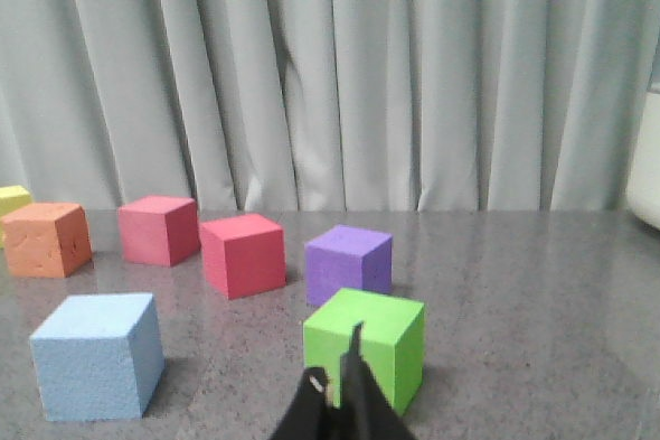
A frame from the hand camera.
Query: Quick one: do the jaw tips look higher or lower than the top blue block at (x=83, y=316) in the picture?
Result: The jaw tips are lower in the picture.
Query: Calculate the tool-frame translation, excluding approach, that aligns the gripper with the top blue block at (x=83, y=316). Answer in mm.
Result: Go 164mm left and 93mm down.
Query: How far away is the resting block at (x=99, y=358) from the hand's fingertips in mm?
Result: I'd put it at 267mm.
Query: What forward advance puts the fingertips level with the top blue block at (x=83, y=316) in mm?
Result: The top blue block at (x=83, y=316) is 226mm ahead.
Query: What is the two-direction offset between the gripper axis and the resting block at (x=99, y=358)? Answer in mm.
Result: Move the gripper 145mm left and 107mm down.
